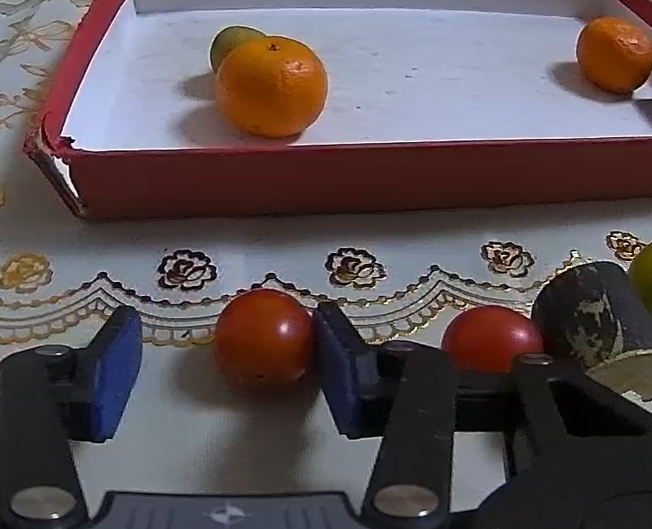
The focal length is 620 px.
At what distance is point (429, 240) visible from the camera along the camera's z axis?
21.5 cm

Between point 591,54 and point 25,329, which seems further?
point 591,54

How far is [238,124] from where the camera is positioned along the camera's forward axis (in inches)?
9.54

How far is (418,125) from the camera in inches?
10.49

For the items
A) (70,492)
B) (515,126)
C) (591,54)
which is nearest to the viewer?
(70,492)

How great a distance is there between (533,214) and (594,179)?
0.095 ft

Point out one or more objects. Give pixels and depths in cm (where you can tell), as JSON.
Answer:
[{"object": "red tray", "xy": [406, 178], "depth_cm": 20.7}, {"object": "red tomato", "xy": [263, 335], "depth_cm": 14.3}, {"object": "small green fruit", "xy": [234, 42]}]

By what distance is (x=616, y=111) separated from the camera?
29.0cm

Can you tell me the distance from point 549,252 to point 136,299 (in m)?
0.143

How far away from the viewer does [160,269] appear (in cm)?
19.5

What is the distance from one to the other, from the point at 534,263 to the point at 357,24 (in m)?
0.194

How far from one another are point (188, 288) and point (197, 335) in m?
0.019

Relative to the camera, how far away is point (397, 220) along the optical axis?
0.220 metres

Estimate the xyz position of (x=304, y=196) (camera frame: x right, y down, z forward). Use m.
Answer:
(-0.007, -0.023, 0.207)

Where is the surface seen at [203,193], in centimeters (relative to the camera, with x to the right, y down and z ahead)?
(-4.0, -2.3, 19.9)

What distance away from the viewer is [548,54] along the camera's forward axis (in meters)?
0.331

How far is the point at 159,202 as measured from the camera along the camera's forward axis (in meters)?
0.198

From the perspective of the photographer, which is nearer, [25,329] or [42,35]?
[25,329]
